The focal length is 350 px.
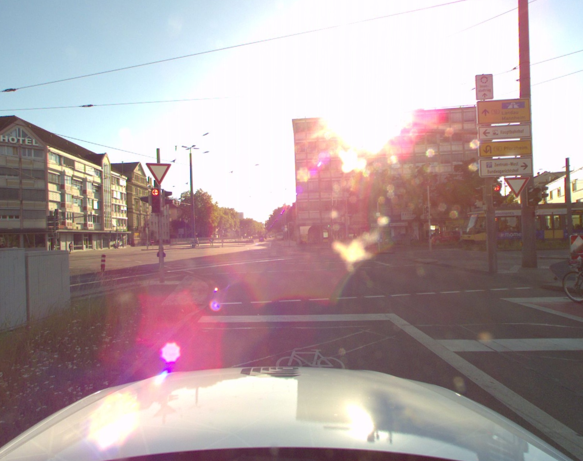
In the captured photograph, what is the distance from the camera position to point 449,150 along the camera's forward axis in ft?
180

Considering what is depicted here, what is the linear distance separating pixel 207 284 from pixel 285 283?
8.14 ft

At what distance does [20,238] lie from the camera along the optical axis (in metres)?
49.1

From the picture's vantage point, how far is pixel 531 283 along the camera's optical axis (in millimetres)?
10489

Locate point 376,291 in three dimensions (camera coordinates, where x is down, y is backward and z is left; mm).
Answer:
(1586, -9499, -2211)

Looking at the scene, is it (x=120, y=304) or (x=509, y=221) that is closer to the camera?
(x=120, y=304)

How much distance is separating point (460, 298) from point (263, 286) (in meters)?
5.11

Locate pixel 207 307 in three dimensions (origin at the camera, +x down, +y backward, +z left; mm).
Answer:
(1596, -7291, 1783)

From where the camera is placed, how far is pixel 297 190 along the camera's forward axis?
55.7 metres

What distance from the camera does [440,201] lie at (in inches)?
1873

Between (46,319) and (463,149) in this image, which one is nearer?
(46,319)

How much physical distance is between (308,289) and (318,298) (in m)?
1.26

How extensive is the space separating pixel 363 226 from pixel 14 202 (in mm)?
50823

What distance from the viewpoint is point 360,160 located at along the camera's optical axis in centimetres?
5530

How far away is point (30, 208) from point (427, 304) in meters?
59.1

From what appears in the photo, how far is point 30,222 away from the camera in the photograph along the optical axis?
1949 inches

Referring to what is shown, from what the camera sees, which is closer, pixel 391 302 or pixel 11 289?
pixel 11 289

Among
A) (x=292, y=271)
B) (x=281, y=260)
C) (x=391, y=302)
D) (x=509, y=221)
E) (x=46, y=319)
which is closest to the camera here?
(x=46, y=319)

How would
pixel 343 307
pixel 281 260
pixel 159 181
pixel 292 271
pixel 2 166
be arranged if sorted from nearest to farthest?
pixel 343 307
pixel 159 181
pixel 292 271
pixel 281 260
pixel 2 166

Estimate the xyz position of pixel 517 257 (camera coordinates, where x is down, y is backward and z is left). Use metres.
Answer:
(1.39, -19.54, -11.81)

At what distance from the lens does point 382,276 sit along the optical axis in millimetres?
12829

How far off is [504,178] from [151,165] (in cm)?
1256

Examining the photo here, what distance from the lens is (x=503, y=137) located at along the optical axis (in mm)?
13393
